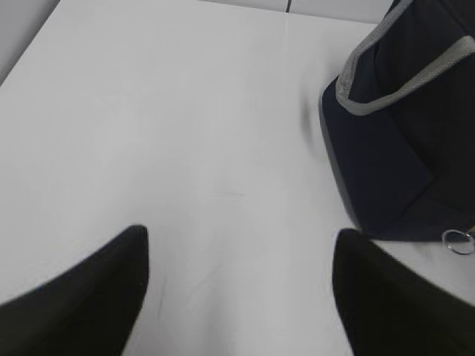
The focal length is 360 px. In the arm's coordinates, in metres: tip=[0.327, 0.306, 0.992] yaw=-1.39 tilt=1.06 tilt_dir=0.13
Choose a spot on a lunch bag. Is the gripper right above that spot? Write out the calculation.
Lunch bag: pixel (401, 149)
Going straight down, the gripper lands: below the image
Gap right in the image ~ 0.159 m
Gap up in the image ~ 0.175 m
Image right, in the arm's axes = (cos(yaw), sin(yaw)) = (cos(-1.39), sin(-1.39)) = (0.180, -0.984)
Image up, in the arm's axes = (-sin(yaw), cos(yaw)) = (0.984, 0.180)
Move = gap right * image right + gap up * image up = 0.159 * (0.180, -0.984) + 0.175 * (0.984, 0.180) = (0.201, -0.125) m
Goal = tip + move = (0.327, 0.306) + (0.201, -0.125) = (0.528, 0.181) m
Distance to move = sqrt(0.201**2 + (-0.125)**2) = 0.237 m
Lined up (within 0.02 m)? 0.237 >= 0.02, so no
